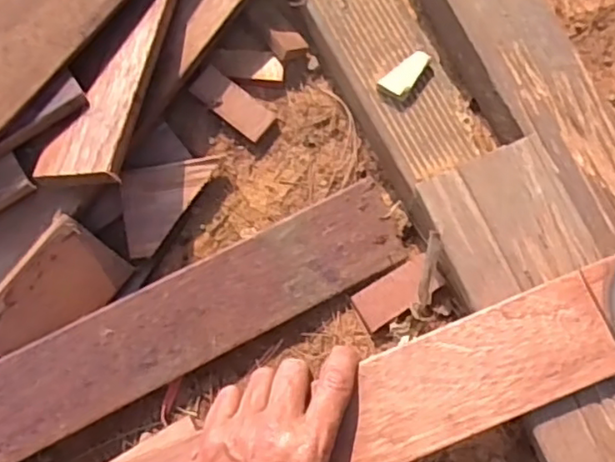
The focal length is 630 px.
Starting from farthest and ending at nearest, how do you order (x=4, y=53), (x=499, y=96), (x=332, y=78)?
(x=332, y=78) > (x=499, y=96) > (x=4, y=53)

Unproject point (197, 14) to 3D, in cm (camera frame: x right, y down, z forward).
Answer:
(-8.3, -16.3, 47.6)

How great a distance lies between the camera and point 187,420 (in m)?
0.42

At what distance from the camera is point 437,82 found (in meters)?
0.46

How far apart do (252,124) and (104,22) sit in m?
0.12

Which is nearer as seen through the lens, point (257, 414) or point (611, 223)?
point (257, 414)

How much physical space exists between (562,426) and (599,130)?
20.7 centimetres

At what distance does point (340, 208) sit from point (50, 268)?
20.4 cm

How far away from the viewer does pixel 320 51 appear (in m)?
0.50

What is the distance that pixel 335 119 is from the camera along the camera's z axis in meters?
0.49

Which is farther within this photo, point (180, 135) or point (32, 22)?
point (180, 135)

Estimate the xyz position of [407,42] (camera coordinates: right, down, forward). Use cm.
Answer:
(7.4, -14.1, 47.1)

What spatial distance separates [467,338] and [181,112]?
0.27 metres

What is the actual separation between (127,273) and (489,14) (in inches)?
12.92

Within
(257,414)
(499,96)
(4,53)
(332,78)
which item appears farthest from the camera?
(332,78)

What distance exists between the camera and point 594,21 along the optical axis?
1.715 ft

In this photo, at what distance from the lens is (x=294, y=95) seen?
1.642 ft

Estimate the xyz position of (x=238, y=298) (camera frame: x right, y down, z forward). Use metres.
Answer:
(-0.048, 0.047, 0.441)

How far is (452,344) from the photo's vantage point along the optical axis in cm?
38.7

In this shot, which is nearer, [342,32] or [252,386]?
[252,386]

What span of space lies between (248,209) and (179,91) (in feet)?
0.33

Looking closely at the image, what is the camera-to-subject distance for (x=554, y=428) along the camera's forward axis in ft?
1.25

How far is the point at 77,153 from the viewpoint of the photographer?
41.3 cm
